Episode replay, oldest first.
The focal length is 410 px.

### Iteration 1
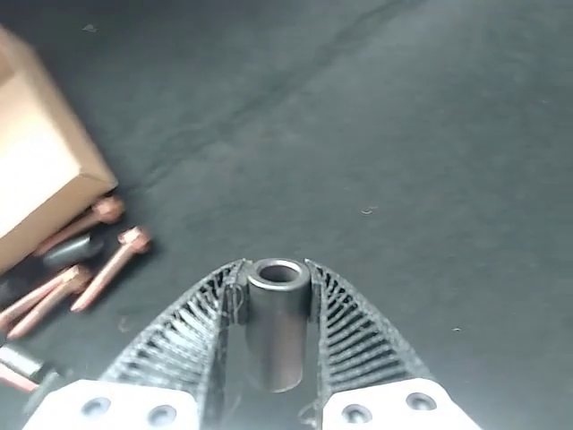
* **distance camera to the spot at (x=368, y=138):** 0.280 m
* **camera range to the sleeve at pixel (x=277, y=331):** 0.122 m
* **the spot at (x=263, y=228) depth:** 0.284 m

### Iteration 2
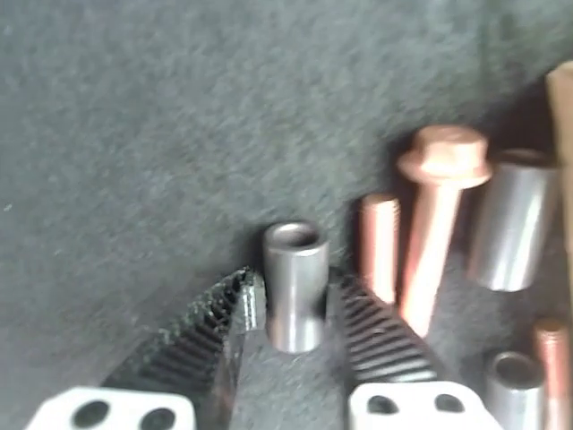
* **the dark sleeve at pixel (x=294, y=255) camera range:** 0.107 m
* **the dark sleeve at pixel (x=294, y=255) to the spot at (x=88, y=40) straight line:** 0.075 m
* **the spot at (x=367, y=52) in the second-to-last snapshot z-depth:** 0.290 m
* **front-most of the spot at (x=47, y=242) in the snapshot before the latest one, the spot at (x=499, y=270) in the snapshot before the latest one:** the spot at (x=499, y=270) in the snapshot before the latest one
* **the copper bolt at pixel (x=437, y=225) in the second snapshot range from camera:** 0.115 m
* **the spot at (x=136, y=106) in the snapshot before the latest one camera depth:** 0.319 m
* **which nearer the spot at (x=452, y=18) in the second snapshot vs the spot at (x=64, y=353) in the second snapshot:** the spot at (x=452, y=18) in the second snapshot
